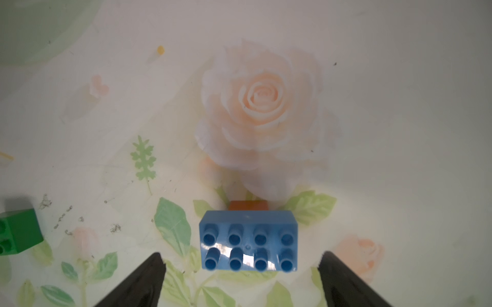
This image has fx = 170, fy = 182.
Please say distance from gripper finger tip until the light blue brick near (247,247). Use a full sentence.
The straight-line distance between the gripper tips and the light blue brick near (247,247) is 15mm.
